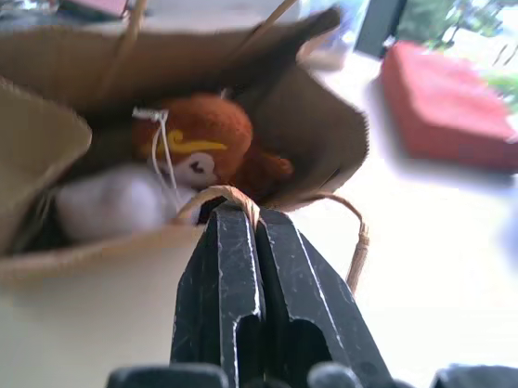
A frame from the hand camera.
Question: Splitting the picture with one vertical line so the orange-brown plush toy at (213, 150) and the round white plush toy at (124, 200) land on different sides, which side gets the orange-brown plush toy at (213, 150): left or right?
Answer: right

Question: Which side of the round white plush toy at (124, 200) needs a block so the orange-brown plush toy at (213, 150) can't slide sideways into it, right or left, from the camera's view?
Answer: right

